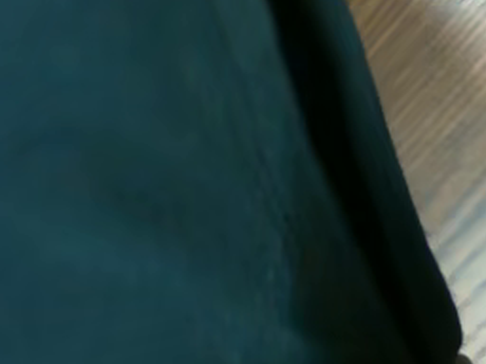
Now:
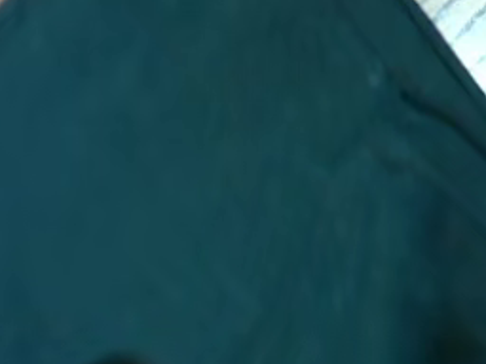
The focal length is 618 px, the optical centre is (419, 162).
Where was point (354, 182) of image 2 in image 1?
out of view
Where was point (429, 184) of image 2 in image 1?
out of view
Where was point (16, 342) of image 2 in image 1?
out of view
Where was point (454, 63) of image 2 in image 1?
out of view
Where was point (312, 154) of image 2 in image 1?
out of view
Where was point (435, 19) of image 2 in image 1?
out of view
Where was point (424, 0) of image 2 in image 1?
out of view
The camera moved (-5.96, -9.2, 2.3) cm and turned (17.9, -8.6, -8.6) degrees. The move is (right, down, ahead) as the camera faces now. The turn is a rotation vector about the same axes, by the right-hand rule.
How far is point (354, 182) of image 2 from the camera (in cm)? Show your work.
Same point in image 1: out of view, so can't triangulate
Estimated depth ≈ 22.2 cm
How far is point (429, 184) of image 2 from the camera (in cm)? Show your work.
Same point in image 1: out of view, so can't triangulate
Estimated depth ≈ 21.4 cm
